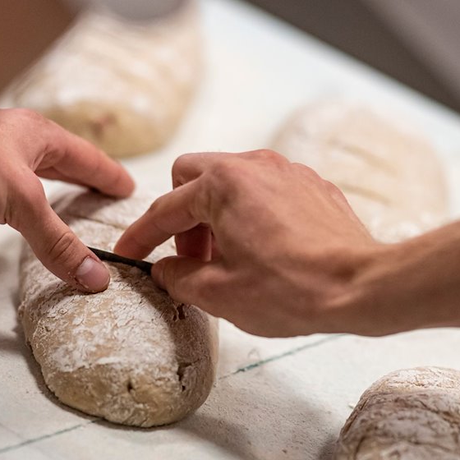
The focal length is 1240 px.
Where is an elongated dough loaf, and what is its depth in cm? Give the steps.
Location: (116, 331)
Edge pixels: (58, 208), (175, 420)
Apparent span = sqrt((175 - 58)**2 + (420 - 208)**2) = 242 px
True span ~ 13.5 cm
Distance from the camera = focal length * true span / apparent span = 1240 * 13.5 / 242 = 69.2 cm
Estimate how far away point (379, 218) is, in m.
0.89
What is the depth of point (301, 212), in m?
0.64
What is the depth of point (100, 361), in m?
0.67
